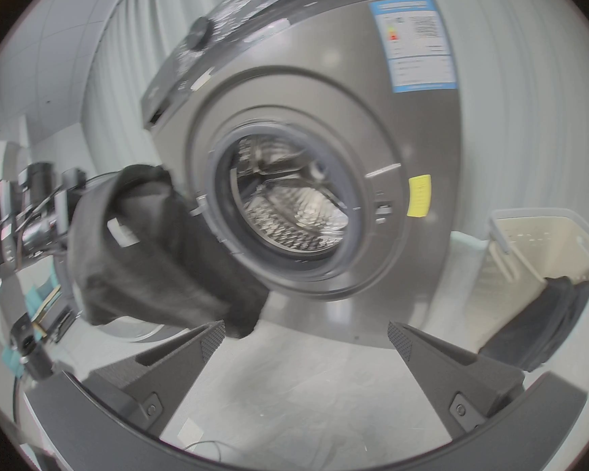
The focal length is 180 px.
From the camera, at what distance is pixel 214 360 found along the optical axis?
1.842 feet

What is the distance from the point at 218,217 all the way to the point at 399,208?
1.188 feet

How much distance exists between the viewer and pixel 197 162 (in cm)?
32.6

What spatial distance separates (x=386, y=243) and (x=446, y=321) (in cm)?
47.9

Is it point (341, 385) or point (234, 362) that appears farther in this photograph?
point (234, 362)

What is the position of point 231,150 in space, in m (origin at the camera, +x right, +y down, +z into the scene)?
(-0.118, -0.157, 0.297)

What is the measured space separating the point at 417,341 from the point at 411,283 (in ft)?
0.80

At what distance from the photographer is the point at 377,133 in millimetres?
169

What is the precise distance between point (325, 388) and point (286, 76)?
67.9 centimetres

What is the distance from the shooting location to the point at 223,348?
1.980 feet

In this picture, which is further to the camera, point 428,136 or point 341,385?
point 341,385

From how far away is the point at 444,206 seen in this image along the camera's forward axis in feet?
0.56

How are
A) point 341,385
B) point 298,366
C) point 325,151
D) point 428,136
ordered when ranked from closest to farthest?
point 428,136, point 325,151, point 341,385, point 298,366

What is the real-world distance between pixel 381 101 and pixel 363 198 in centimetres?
12.2

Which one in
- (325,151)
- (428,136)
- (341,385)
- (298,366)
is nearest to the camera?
(428,136)

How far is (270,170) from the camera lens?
0.60m

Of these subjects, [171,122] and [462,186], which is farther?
[171,122]

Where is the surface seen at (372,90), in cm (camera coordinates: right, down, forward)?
(8.0, -15.3, 14.1)

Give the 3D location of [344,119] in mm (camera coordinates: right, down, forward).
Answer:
(57, -135, 177)

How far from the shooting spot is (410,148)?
15.9 cm

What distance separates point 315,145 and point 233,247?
0.32m

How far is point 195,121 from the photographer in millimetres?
262

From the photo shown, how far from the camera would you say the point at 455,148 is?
133 millimetres
